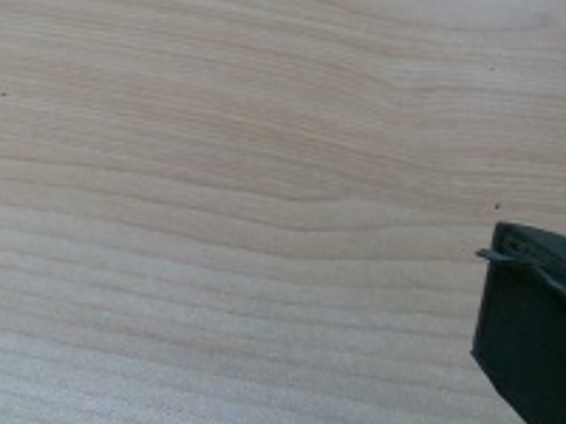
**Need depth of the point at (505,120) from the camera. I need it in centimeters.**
20.2 centimeters

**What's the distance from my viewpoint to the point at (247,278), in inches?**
6.3 inches

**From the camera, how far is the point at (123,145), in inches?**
7.1 inches

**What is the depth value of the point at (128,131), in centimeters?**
18.4 centimeters

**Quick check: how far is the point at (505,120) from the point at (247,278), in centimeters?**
9.8 centimeters

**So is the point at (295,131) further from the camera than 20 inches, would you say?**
no

